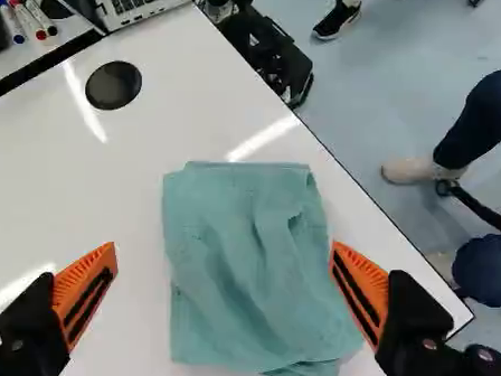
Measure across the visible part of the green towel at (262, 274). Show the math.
Physical size ≈ 22.3 cm
Endpoints: (256, 163), (268, 374)
Size in pixels = √((268 − 256)² + (374 − 163)²) = 211 px
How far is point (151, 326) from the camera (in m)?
0.30
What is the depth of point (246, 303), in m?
0.27
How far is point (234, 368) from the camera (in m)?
0.26
